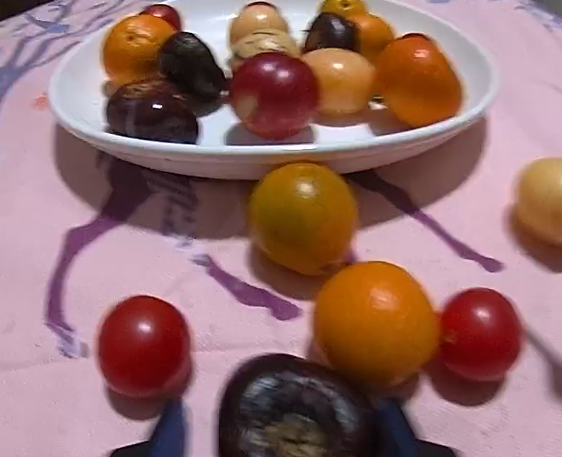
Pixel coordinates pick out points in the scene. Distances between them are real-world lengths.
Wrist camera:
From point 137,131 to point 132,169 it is 3.0 cm.
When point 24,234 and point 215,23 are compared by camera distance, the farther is point 215,23.
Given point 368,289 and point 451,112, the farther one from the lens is point 451,112.
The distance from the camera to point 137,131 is 17.4 cm.
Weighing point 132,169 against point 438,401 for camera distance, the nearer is point 438,401.
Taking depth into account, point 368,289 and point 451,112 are 11.7 cm apart.
